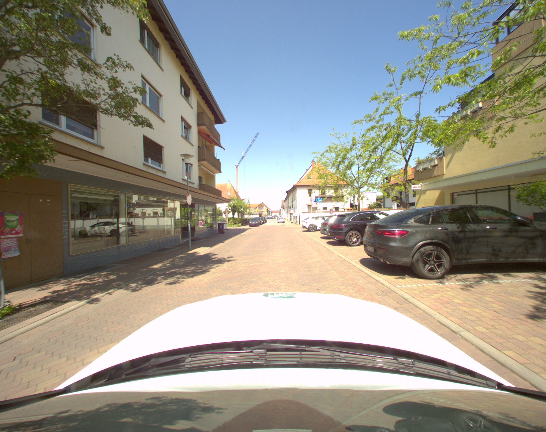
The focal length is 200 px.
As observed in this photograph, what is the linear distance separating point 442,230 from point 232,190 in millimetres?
70562

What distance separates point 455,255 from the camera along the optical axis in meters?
4.48

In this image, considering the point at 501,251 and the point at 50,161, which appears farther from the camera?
the point at 501,251

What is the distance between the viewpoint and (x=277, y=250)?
351 inches

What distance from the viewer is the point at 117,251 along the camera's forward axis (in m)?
7.83

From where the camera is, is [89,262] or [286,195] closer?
[89,262]

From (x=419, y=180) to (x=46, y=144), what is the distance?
23.7 meters

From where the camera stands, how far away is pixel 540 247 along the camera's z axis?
4.35m

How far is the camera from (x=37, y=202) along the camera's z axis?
5.24 m

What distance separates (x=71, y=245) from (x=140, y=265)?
1907mm

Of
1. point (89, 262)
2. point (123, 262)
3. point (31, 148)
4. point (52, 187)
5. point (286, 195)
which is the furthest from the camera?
point (286, 195)

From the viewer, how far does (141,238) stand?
1065cm

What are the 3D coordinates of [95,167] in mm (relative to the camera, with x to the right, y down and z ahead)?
(-5164, -1336, 5809)

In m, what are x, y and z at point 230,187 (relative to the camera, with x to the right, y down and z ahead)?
(-16.41, -9.67, 72.78)

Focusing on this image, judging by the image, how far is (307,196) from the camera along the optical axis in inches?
1400

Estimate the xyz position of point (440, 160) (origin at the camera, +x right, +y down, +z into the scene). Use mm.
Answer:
(13323, -4328, 16608)

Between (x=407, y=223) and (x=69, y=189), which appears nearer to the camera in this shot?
(x=407, y=223)

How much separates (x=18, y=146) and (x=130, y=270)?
13.0 ft

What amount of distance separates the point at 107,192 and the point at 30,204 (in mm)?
2566

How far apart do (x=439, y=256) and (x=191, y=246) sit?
978 centimetres

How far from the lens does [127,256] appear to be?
8399 millimetres

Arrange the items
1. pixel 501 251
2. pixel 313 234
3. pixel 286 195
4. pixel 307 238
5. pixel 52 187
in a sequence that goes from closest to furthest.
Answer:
pixel 501 251, pixel 52 187, pixel 307 238, pixel 313 234, pixel 286 195

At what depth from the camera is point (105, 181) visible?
738 centimetres
